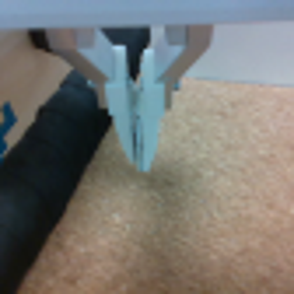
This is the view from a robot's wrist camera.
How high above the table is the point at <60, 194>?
Its height is 29 mm.
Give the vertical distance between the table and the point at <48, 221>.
Its height is 25 mm.
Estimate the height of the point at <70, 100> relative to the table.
It's 64 mm up.
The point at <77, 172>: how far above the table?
It's 21 mm up.
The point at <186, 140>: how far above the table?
Its height is 0 mm.
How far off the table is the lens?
The camera is at 262 mm.
